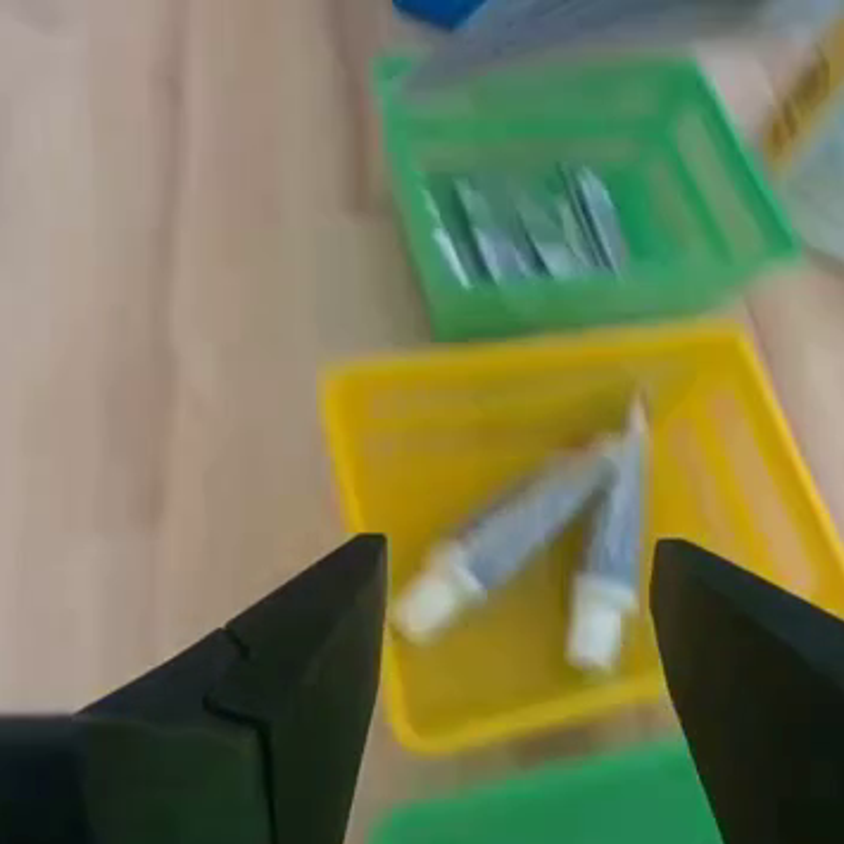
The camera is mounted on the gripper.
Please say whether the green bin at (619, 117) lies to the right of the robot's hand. Yep
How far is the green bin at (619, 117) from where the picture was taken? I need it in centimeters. ~34.6 cm
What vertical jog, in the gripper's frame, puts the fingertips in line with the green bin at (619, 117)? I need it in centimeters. Up: 6.7 cm
